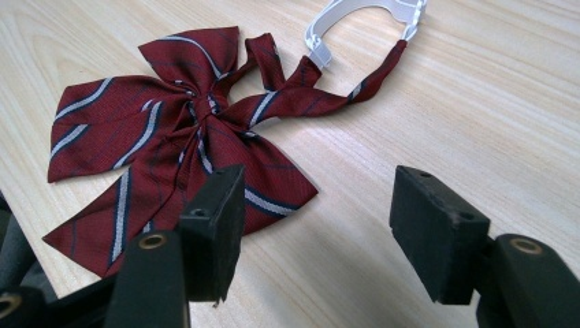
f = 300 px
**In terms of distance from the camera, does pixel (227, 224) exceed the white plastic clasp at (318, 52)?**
nope

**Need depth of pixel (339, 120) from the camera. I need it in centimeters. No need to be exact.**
15 centimeters

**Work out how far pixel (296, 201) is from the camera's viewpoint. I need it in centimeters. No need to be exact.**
13 centimeters

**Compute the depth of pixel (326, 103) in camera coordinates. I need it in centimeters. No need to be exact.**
14 centimeters

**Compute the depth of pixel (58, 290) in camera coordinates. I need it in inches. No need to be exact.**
5 inches

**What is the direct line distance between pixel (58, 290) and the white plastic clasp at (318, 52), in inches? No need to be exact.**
6 inches

